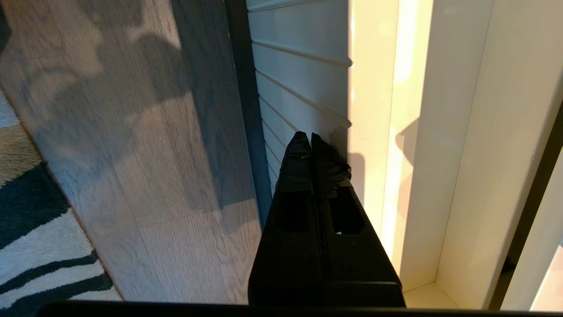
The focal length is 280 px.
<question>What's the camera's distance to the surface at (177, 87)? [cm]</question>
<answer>46.6 cm</answer>
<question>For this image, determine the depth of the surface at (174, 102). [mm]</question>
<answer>474 mm</answer>
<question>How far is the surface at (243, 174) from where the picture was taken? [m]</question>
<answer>0.567 m</answer>
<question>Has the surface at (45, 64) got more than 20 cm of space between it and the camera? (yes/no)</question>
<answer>yes</answer>
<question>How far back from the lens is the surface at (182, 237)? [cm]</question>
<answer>58.3 cm</answer>
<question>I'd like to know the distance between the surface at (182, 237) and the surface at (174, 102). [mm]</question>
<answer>279 mm</answer>
